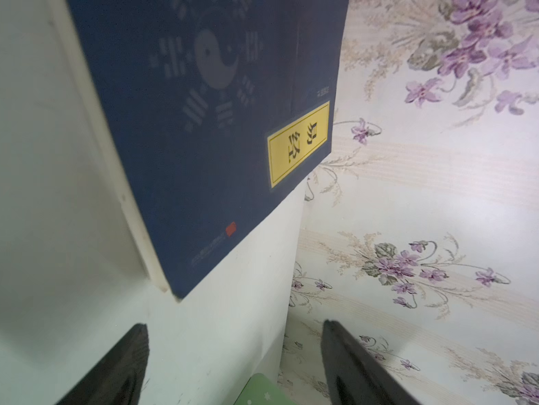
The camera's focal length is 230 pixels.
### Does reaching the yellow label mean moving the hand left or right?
It's right for the yellow label.

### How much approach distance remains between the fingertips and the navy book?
The navy book is 3.7 cm ahead.

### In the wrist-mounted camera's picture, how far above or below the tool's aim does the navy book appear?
Move 8.7 cm up.

